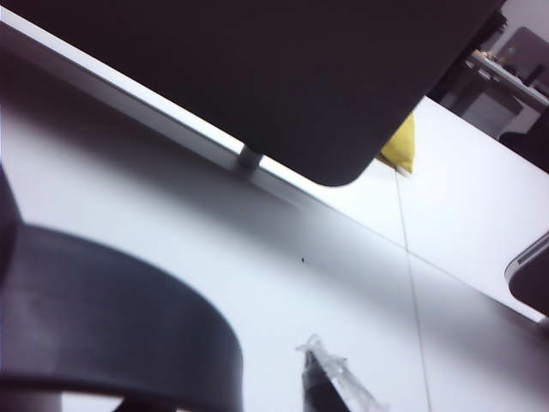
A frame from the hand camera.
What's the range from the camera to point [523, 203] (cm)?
~77.2 centimetres
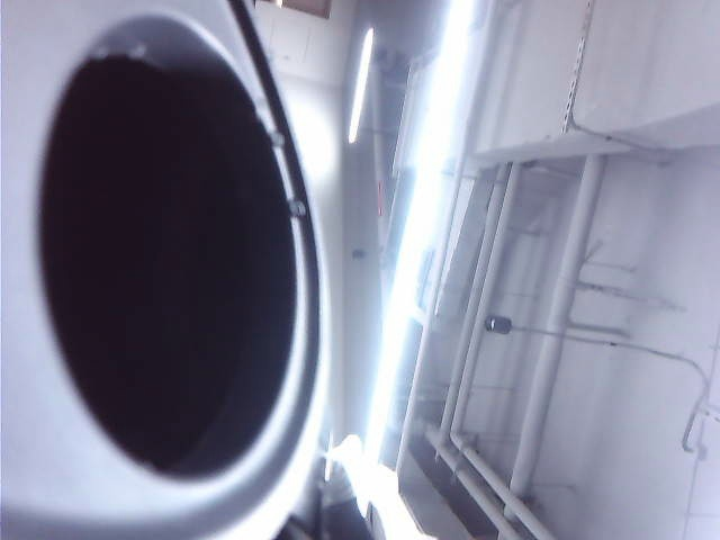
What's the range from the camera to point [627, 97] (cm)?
~236.6 centimetres
